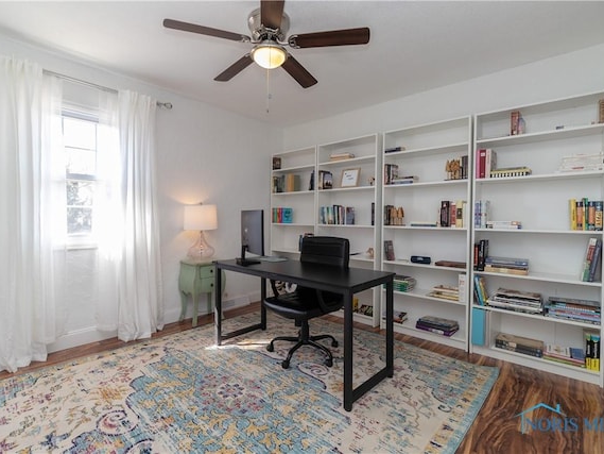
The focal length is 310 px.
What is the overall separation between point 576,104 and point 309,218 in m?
2.90

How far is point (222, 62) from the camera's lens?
8.65 feet

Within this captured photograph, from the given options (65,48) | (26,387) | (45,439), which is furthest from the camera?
(65,48)

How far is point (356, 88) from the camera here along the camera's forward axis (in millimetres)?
3194

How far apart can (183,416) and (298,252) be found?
2551mm

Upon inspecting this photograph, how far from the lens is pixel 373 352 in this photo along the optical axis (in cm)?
268

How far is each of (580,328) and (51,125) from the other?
449cm

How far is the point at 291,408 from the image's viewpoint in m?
1.87

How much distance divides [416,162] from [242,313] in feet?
8.66

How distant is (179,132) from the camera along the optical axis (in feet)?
11.2

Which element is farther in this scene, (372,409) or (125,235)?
(125,235)

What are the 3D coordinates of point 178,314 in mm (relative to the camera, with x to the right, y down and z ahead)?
(-1382, 974, 3413)

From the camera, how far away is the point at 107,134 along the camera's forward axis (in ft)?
9.17

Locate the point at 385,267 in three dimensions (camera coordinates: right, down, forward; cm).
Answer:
(91, 44, 339)

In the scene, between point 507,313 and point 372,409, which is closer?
point 372,409

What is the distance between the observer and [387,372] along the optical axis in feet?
7.45

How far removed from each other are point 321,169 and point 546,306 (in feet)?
8.77

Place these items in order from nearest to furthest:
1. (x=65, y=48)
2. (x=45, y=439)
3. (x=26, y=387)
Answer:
1. (x=45, y=439)
2. (x=26, y=387)
3. (x=65, y=48)

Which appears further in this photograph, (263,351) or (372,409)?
(263,351)

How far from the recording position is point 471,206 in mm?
2742

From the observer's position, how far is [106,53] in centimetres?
252

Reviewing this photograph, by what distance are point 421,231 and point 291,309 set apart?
1.76 metres

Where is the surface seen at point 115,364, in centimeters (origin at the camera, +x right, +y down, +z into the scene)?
(-147, 107, 238)
